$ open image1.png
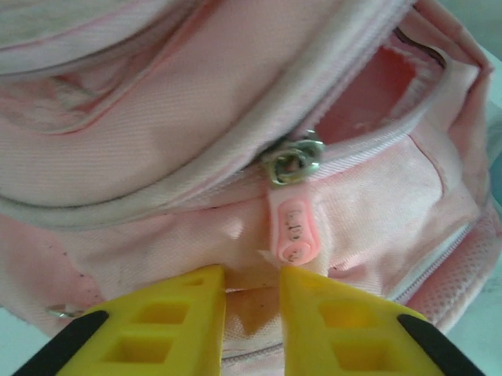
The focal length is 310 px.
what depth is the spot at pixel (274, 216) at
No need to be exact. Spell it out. Eighty-one millimetres.
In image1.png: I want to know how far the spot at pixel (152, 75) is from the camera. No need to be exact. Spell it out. Seventy-one millimetres.
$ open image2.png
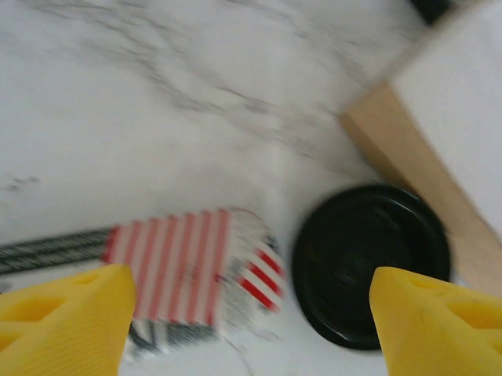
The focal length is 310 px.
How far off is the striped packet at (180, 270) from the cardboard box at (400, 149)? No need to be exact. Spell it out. One hundred twenty-six millimetres.
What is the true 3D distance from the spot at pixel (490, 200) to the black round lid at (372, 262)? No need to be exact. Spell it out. Sixty-nine millimetres.
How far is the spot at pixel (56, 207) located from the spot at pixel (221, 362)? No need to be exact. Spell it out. One hundred twenty-three millimetres.
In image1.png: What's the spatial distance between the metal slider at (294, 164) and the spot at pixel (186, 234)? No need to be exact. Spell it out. Thirty-four millimetres.
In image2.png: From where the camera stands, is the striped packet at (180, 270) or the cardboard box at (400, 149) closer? The striped packet.
